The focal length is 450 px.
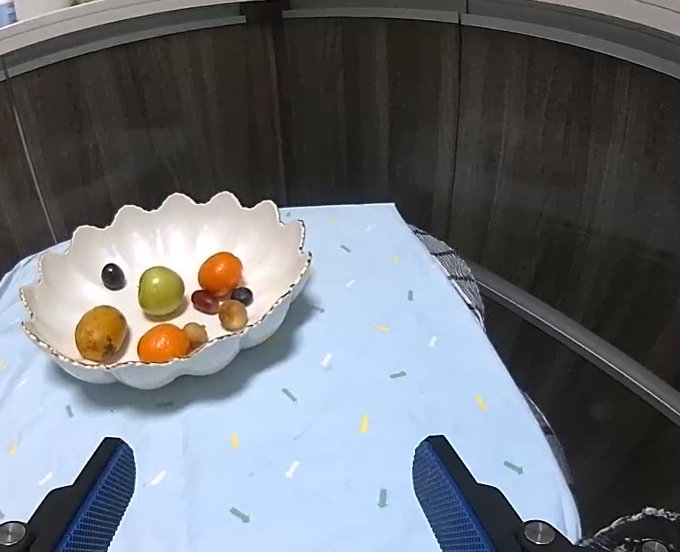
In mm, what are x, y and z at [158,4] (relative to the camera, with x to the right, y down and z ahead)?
(-245, -409, 530)

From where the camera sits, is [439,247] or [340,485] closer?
[340,485]

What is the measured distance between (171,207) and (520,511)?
46.8 centimetres

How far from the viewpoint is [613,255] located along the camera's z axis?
41.8 cm

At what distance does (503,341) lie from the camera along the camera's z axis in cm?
58.8

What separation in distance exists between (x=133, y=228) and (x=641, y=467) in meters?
0.71

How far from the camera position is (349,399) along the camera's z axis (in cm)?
33.8

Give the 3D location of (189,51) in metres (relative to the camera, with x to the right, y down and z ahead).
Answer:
(-0.224, -0.364, 0.618)

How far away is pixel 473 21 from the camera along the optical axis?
43.1cm

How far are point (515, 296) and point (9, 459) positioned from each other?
58.2 cm

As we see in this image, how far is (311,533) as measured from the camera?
9.56 inches

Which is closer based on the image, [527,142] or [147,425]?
[147,425]

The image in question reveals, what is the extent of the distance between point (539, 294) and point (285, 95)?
1.736 ft

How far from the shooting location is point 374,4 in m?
0.52

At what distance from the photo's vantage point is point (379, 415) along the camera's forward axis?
323 millimetres

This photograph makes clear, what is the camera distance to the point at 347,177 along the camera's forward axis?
0.72 meters
